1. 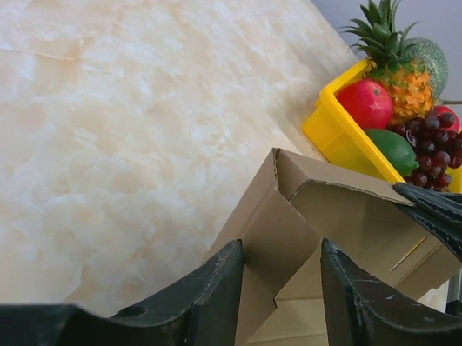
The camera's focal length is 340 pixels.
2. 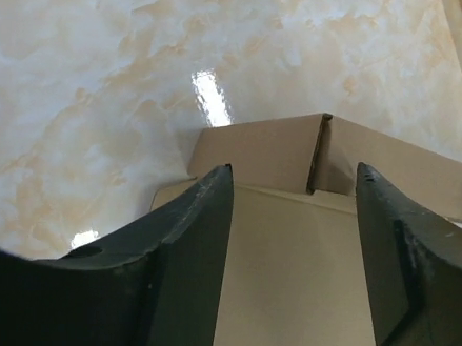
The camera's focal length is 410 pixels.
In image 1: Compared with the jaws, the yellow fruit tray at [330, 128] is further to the right in the image.
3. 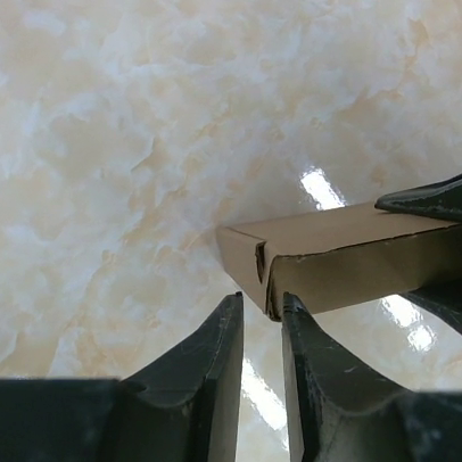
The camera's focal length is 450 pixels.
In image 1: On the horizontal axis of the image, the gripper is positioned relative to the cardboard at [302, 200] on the left.
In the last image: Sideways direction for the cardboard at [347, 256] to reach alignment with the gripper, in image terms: left.
